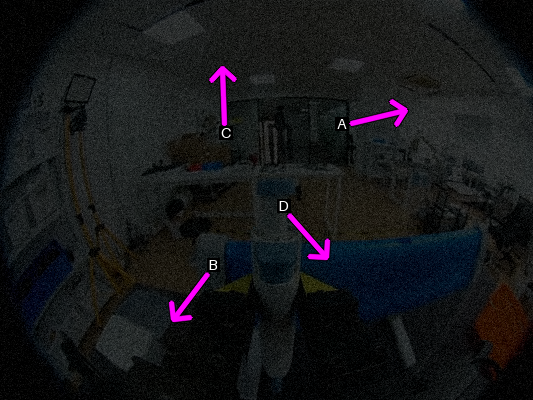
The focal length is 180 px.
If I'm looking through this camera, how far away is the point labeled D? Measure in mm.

106 millimetres.

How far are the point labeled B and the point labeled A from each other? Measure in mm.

5574 millimetres.

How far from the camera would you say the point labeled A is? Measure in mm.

3254 millimetres.

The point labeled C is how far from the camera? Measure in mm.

2675 millimetres.

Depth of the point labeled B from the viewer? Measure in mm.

285 millimetres.

